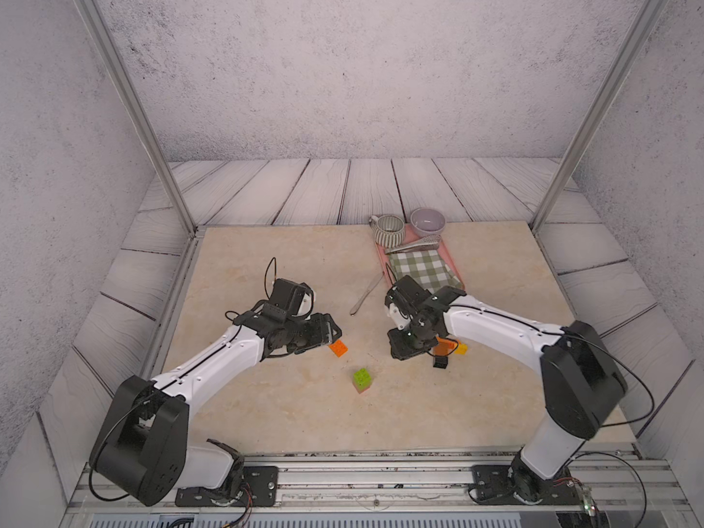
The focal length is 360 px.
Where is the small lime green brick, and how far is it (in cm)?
(362, 378), 84.5 cm
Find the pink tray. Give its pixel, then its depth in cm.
(411, 239), 118.6 cm
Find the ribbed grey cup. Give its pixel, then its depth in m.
(389, 230), 1.129 m
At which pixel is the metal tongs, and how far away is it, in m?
(423, 244), 1.130 m
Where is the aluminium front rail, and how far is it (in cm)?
(626, 483), 76.2 cm
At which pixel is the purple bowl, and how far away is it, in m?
(426, 222), 1.205 m
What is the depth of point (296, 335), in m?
0.728
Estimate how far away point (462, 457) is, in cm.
81.6
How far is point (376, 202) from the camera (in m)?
1.207
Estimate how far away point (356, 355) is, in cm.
94.1
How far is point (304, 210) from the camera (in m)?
1.225
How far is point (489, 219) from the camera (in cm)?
126.2
